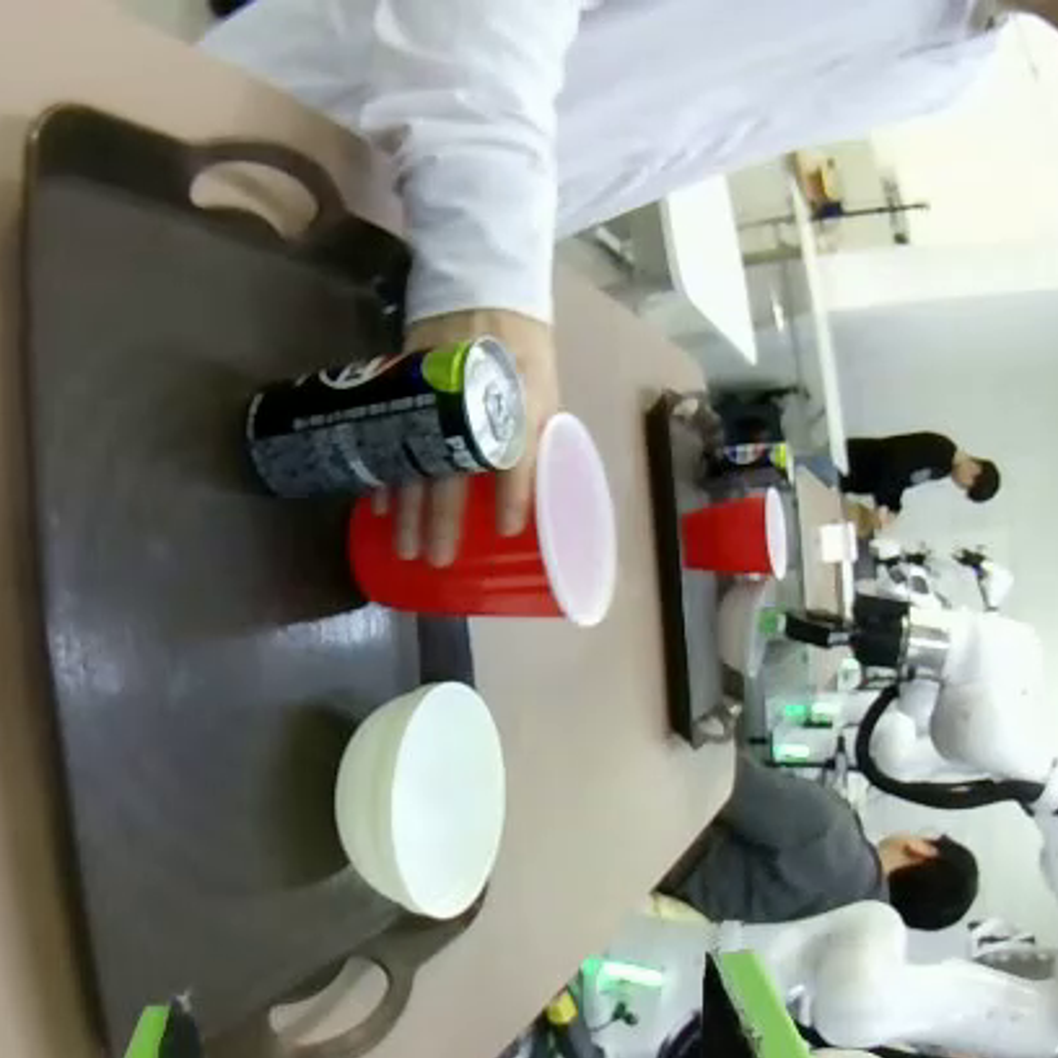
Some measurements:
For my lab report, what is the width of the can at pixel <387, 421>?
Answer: 53 millimetres
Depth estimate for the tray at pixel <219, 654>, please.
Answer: 401 millimetres
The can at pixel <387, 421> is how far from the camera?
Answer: 362 millimetres
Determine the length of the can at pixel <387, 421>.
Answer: 119 millimetres
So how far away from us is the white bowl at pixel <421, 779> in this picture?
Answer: 421 millimetres
